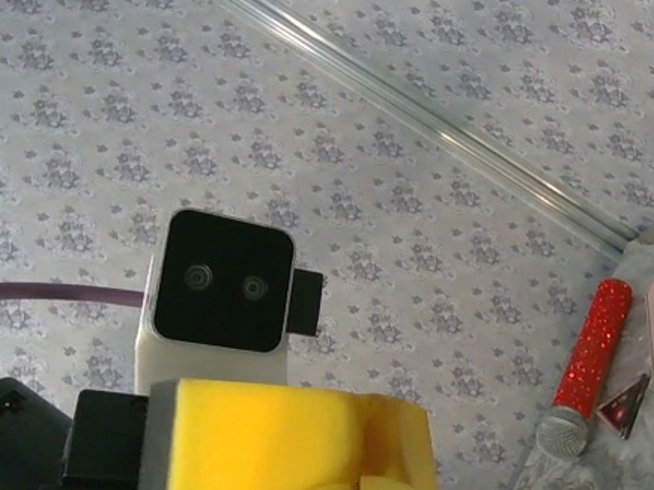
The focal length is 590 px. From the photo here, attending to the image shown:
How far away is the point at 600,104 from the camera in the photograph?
68.3cm

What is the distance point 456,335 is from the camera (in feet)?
2.532

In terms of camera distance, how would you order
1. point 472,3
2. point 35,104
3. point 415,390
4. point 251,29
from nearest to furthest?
point 472,3 → point 415,390 → point 35,104 → point 251,29

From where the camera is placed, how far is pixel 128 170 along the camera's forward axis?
0.784 metres

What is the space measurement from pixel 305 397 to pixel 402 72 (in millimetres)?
790

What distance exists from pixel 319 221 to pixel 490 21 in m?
0.320

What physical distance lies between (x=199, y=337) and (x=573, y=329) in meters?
0.731

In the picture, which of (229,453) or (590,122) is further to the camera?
(590,122)

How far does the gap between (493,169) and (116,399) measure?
760 millimetres

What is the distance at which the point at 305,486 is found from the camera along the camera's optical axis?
0.092 meters

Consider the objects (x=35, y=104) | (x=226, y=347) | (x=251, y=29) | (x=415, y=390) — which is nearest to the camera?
(x=226, y=347)

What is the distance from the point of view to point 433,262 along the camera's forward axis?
2.628 ft

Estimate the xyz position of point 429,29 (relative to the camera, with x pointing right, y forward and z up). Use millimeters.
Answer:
(128, 745, 267)

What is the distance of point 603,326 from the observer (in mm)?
641

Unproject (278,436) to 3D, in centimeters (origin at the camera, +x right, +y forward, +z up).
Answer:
(-0.8, 9.9, -3.3)

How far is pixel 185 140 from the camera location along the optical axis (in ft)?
2.655

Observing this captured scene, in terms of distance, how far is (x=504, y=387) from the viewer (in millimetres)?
758

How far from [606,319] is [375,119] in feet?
1.376

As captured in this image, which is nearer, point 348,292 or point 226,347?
point 226,347

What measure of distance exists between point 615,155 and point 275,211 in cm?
44.0

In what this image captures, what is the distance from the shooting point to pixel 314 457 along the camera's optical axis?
0.310 ft

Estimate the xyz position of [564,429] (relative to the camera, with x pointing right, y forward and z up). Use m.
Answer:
(0.238, 0.565, -0.184)
